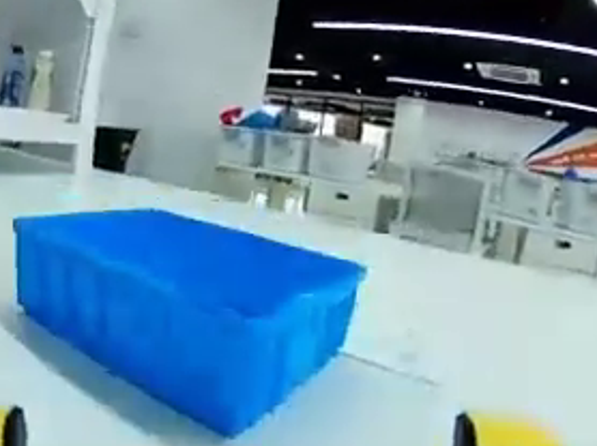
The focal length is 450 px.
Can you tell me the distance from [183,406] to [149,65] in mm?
2956

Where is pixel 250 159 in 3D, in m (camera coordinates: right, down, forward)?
(-0.295, -0.391, 2.771)

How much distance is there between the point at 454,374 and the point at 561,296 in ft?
1.384

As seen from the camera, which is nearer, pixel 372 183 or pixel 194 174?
pixel 372 183

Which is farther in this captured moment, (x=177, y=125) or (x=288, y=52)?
(x=288, y=52)

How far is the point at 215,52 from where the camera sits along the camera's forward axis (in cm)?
304.5

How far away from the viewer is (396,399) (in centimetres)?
29.6

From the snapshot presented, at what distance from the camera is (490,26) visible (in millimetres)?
4424

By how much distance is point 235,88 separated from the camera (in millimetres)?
3349

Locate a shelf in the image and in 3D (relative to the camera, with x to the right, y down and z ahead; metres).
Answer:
[37, 7], at (-0.741, -0.627, 1.044)

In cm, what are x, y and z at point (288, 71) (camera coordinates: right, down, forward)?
(-9.4, -189.1, 546.1)

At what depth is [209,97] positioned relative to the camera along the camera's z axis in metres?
3.082

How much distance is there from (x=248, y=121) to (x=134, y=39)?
3.421ft

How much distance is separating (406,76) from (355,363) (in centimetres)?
553.4

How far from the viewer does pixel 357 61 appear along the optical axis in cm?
545.0

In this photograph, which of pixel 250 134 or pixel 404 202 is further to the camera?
pixel 250 134

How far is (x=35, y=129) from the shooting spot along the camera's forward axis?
1.007 meters

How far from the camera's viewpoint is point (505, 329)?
1.543 ft
